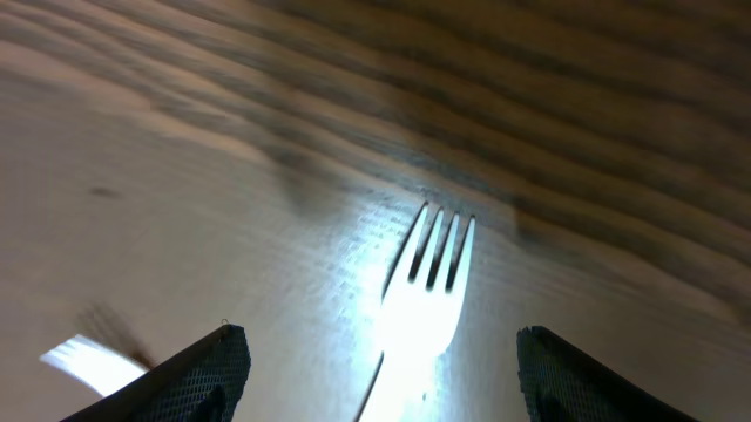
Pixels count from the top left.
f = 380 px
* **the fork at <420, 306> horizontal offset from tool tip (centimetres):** 1.6 right
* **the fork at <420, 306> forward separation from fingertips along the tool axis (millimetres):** 35
